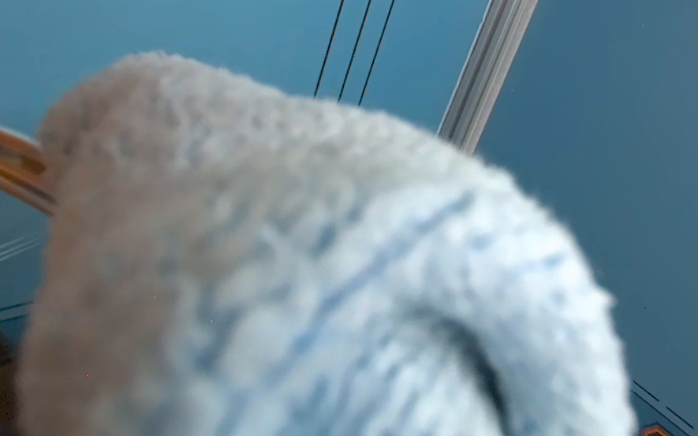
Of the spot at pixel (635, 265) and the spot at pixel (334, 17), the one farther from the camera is the spot at pixel (635, 265).
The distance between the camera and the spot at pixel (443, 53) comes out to 66.5 centimeters.
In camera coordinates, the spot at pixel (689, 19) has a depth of 54.2 centimeters.
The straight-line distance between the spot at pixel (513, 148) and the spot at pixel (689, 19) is 25.9 centimeters.
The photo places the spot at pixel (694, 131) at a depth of 55.3 centimeters.
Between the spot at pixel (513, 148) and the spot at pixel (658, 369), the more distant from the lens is the spot at pixel (513, 148).
